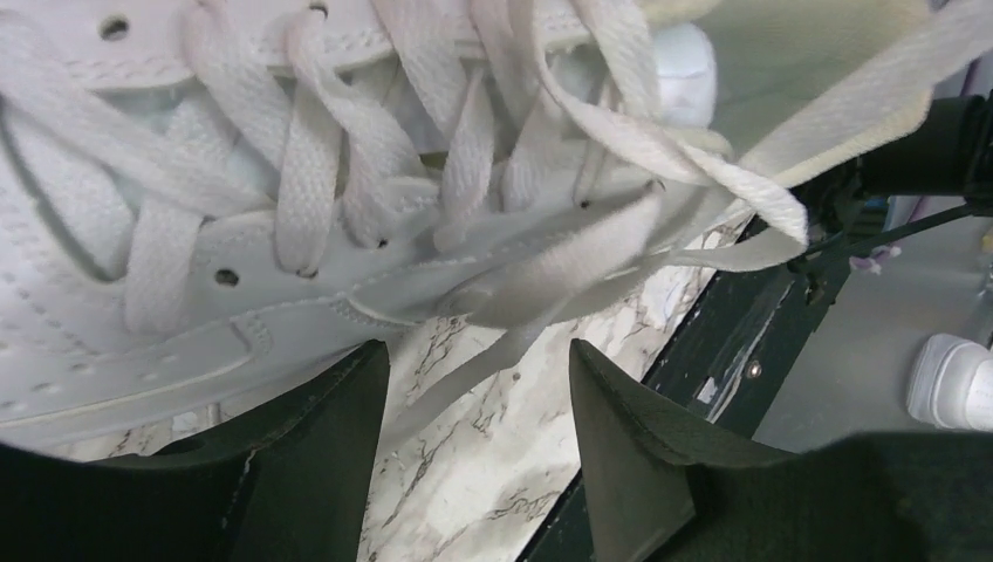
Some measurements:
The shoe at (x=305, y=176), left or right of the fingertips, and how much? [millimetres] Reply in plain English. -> About 24 millimeters to the left.
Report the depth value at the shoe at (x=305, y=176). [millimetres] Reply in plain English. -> Roughly 81 millimeters.
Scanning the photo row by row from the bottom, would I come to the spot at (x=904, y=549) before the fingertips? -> Yes.
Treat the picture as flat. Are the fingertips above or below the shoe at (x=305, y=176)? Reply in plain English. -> The fingertips appear below the shoe at (x=305, y=176) in the picture.
